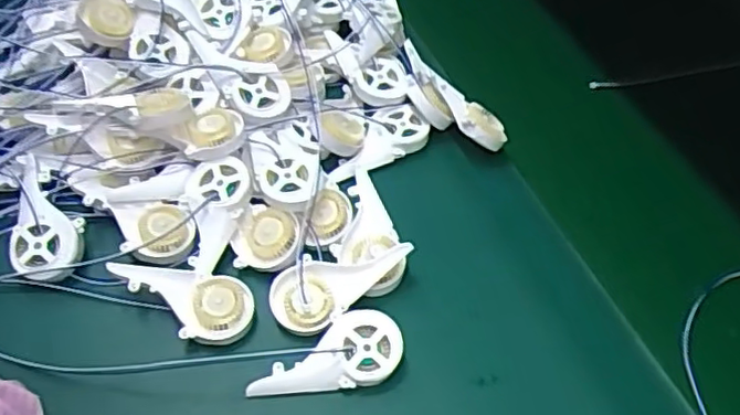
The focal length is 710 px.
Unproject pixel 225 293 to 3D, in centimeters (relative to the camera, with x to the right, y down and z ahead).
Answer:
(-9.1, 5.4, 44.7)

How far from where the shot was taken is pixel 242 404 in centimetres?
41.7

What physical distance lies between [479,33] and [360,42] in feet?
0.72

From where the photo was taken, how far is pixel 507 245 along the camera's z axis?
1.612ft

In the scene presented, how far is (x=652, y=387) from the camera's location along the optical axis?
432 mm

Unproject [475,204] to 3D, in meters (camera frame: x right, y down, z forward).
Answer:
(0.077, -0.002, 0.516)

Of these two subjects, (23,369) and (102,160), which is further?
(102,160)

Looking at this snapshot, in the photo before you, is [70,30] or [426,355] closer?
[426,355]

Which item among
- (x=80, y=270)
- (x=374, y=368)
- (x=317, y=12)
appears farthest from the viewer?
(x=317, y=12)

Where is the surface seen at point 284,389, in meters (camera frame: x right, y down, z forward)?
(-0.051, 0.108, 0.420)

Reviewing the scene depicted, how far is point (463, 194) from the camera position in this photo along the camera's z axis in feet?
1.72

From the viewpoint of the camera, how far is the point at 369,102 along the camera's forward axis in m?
0.55

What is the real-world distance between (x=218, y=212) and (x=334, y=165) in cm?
9.8

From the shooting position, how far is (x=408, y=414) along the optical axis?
1.369ft

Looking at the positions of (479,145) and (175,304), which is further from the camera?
(479,145)

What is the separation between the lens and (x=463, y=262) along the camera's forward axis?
48.7 cm

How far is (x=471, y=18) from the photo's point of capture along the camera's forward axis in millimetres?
734

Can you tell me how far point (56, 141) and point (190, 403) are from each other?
0.21 meters

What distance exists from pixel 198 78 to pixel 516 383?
0.31 metres

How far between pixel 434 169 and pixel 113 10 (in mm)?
276

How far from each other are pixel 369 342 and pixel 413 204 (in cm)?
13.5

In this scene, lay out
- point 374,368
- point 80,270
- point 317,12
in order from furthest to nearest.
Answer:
point 317,12 → point 80,270 → point 374,368

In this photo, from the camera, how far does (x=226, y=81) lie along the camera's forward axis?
513mm
